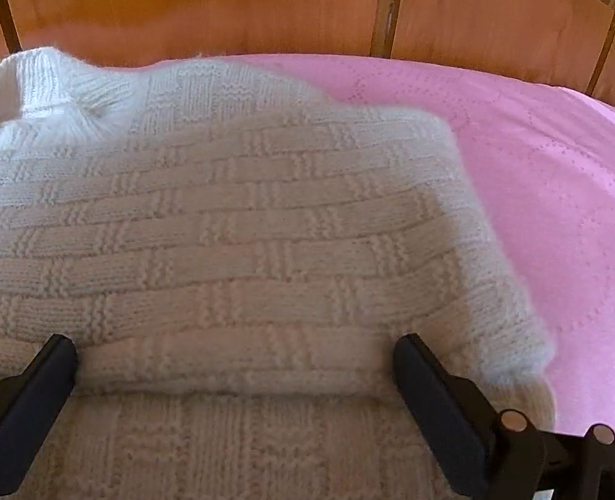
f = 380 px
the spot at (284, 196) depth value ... 142 mm
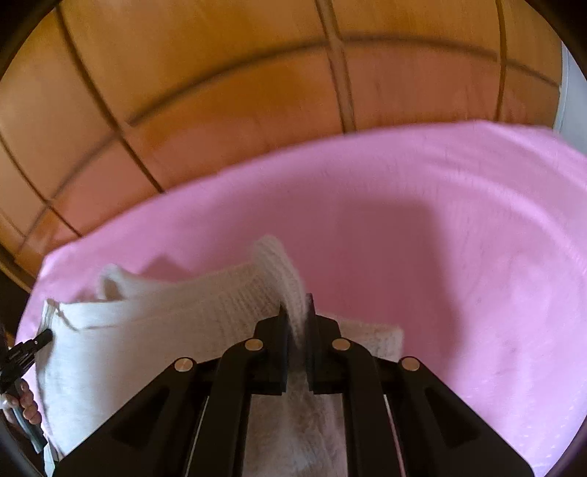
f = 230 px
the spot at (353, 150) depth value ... 296 mm
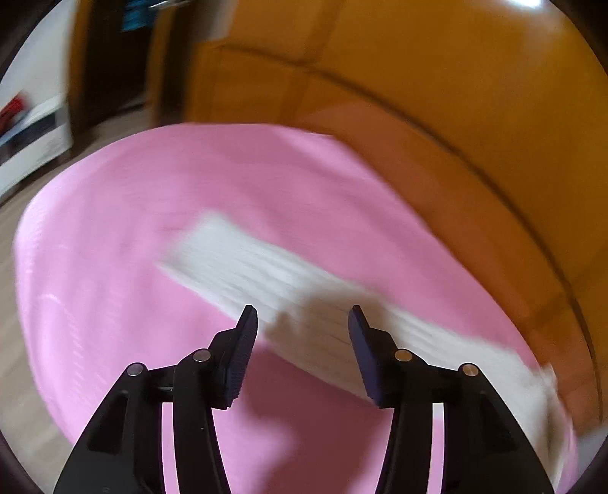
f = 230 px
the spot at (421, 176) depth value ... 366 mm
